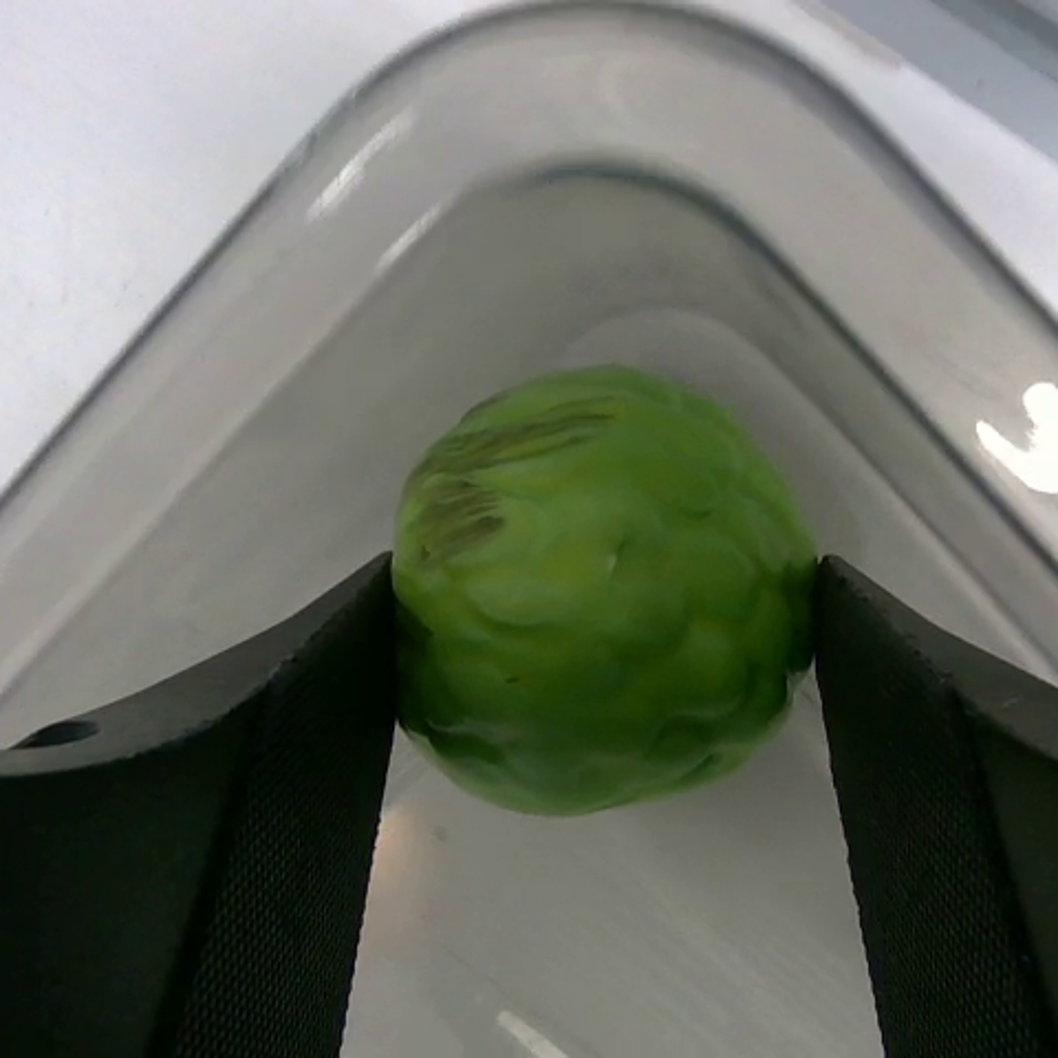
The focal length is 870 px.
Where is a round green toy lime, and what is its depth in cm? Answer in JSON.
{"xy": [605, 587], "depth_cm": 11.7}
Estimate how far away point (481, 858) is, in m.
0.191
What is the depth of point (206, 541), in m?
0.187
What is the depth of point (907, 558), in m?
0.162
